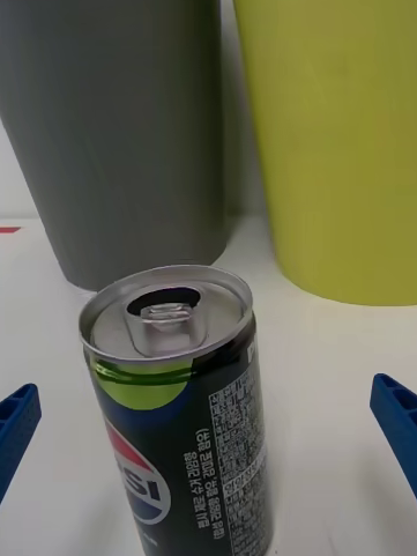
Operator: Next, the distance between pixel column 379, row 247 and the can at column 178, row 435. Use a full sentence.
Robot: Taking depth into account, pixel column 379, row 247 and the can at column 178, row 435 are 20.8 centimetres apart.
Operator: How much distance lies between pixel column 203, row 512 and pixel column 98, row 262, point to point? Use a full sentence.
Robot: The actual distance between pixel column 203, row 512 and pixel column 98, row 262 is close to 25.0 centimetres.
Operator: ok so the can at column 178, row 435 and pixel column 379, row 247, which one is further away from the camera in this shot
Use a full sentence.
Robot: When the can at column 178, row 435 and pixel column 379, row 247 are compared by camera distance, the farther is pixel column 379, row 247.
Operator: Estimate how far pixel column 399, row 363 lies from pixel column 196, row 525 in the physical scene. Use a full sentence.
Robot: Measured in 3D, the distance from pixel column 196, row 525 to pixel column 399, row 363 is 16.1 centimetres.
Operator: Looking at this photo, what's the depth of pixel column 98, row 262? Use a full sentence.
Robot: The range from the camera to pixel column 98, row 262 is 35.9 centimetres.
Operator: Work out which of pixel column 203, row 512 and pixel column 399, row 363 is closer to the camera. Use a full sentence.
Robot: When pixel column 203, row 512 and pixel column 399, row 363 are compared by distance to the camera, the closer is pixel column 203, row 512.
